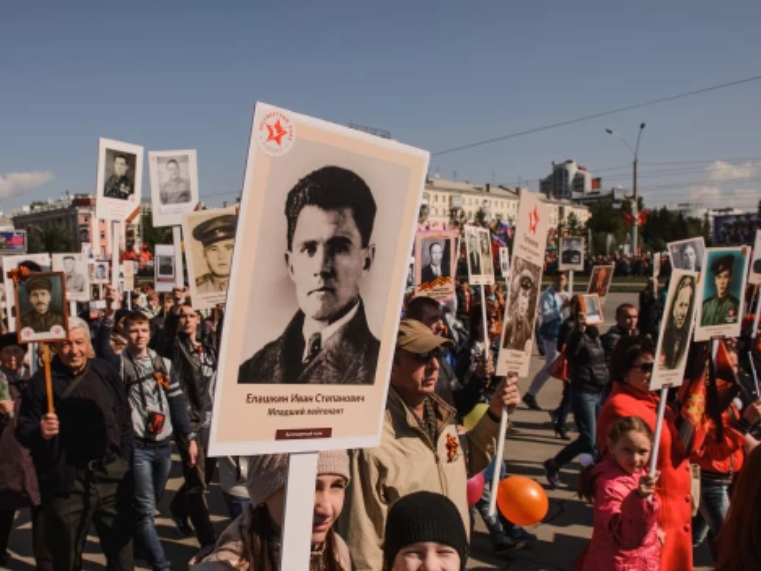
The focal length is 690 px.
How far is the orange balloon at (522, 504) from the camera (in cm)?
403.5
